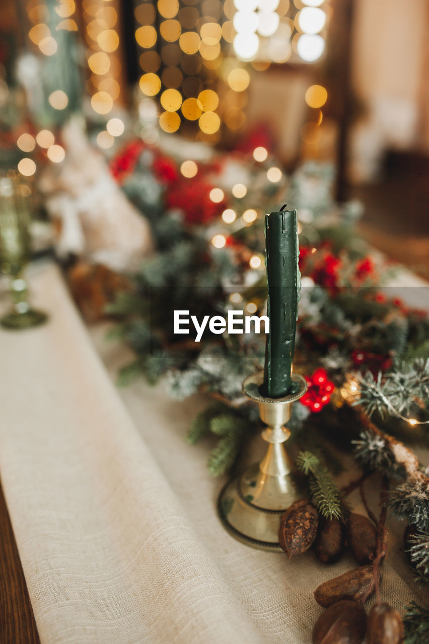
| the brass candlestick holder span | 4 inches. |
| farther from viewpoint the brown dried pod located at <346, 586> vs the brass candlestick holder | The brass candlestick holder. |
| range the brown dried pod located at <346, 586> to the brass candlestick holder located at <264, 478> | 3 inches. |
